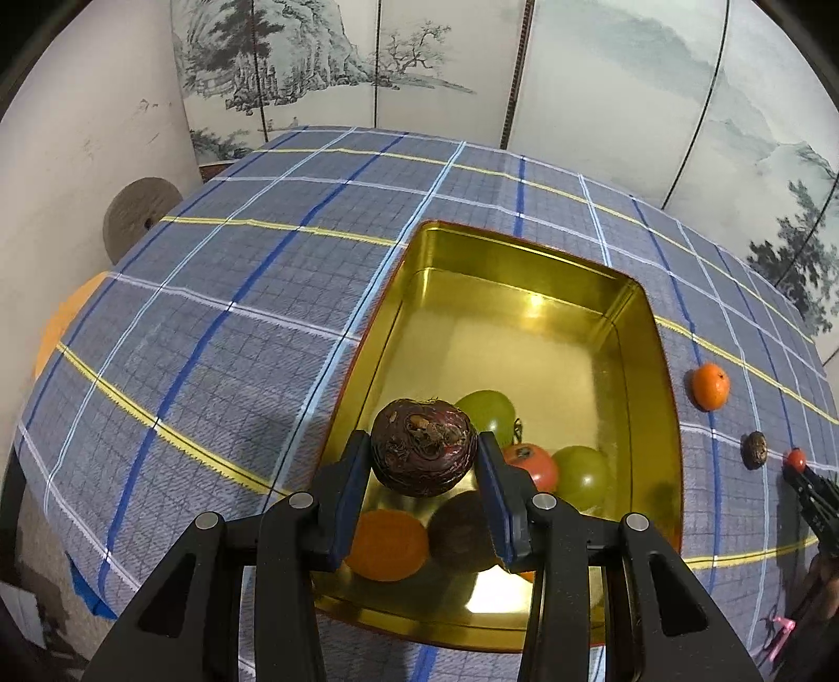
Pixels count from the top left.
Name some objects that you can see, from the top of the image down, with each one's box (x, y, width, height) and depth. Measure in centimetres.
- gold metal tray: [313, 222, 369, 430]; 22.5 cm
- green fruit: [455, 390, 60, 59]; 15.3 cm
- red tomato: [503, 443, 56, 49]; 13.1 cm
- green fruit: [553, 445, 57, 67]; 13.6 cm
- orange fruit: [345, 509, 84, 73]; 11.8 cm

